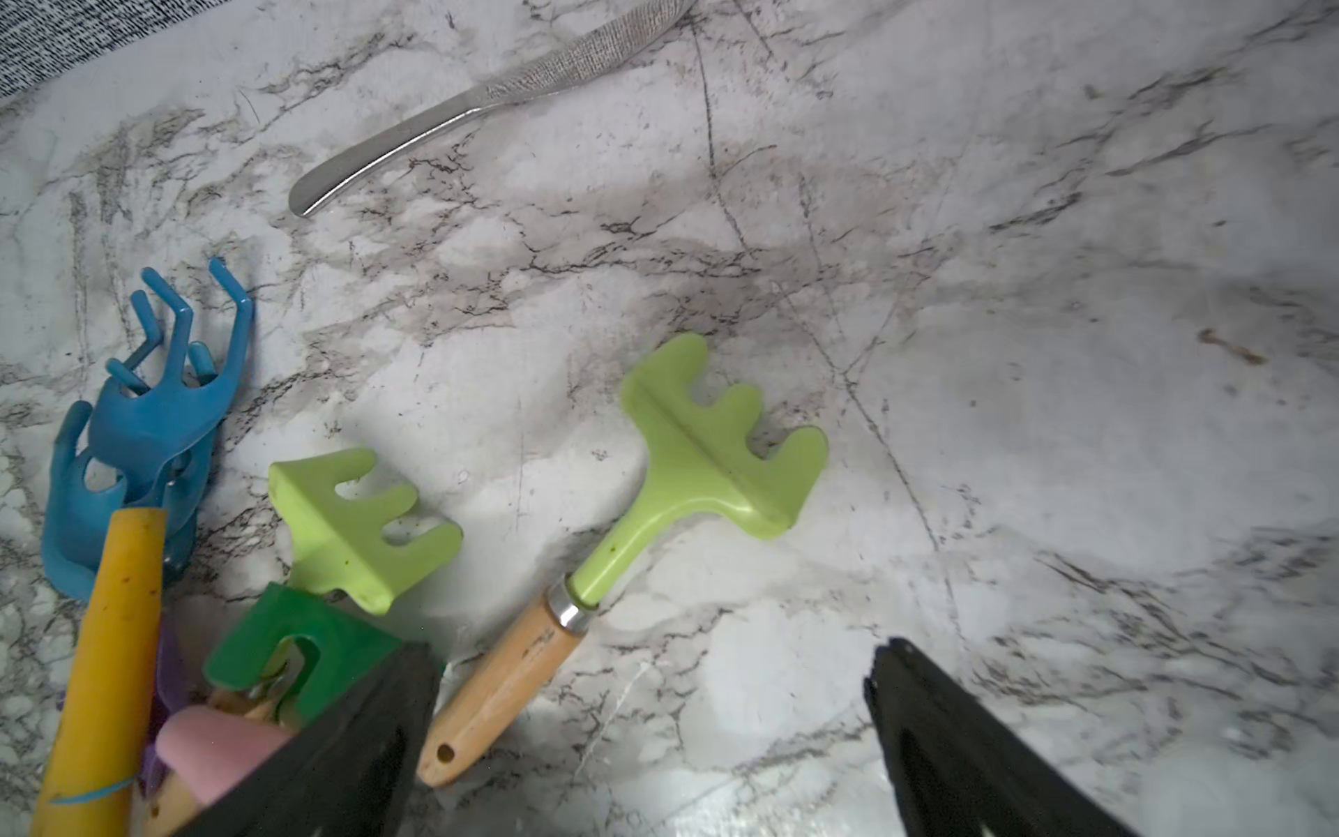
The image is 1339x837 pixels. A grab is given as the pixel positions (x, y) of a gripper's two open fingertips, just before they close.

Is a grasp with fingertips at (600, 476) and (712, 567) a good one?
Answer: Yes

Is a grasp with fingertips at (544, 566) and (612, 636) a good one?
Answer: Yes

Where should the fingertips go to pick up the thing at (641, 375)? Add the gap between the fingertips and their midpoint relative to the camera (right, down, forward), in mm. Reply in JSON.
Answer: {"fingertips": [[564, 534], [639, 612]], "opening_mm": 41, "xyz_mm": [-20, 61, 183]}

